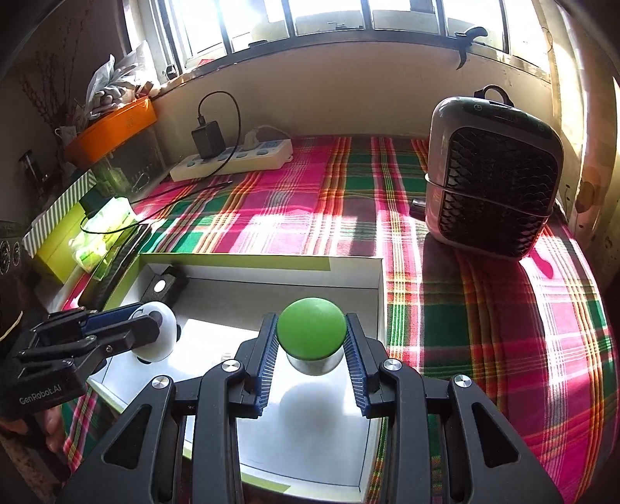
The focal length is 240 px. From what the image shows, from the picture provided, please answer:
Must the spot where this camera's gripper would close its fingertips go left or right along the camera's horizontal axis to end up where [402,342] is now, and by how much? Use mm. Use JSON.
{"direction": "right", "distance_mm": 64}

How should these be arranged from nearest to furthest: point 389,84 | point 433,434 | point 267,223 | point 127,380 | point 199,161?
point 433,434, point 127,380, point 267,223, point 389,84, point 199,161

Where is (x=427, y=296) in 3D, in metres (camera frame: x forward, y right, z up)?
(0.167, 0.092, -0.028)

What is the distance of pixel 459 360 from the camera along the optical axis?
5.03 inches

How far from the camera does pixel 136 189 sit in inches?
17.37

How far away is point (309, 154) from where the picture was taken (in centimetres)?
37.9

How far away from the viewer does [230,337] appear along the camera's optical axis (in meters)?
0.170

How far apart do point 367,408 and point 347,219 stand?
200mm

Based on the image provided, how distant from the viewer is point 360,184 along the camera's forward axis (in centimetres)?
28.9

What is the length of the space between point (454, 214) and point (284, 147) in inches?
11.59

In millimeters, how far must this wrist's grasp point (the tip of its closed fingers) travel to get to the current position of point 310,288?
60

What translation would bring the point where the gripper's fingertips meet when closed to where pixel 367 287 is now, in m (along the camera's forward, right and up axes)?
(0.048, 0.044, 0.015)

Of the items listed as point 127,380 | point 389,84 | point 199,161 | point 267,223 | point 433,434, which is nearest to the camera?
point 433,434

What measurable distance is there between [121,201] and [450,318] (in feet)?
1.574

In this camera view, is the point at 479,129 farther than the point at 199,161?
No

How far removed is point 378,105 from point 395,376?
448 mm

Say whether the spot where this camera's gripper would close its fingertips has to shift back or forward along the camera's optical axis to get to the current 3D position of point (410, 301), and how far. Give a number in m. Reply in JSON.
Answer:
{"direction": "forward", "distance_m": 0.039}

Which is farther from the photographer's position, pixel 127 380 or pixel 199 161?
pixel 199 161

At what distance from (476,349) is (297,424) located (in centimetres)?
13.2

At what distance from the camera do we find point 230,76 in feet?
1.195

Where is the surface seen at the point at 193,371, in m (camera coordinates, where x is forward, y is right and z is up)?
(0.153, -0.088, -0.085)

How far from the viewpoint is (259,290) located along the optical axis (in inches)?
7.69

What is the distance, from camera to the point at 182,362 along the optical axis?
0.159 m

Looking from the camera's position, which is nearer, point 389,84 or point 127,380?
point 127,380

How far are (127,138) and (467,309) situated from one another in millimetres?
628

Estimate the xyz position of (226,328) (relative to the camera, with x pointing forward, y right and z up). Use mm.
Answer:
(175, -64, -54)

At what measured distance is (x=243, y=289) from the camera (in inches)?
7.85
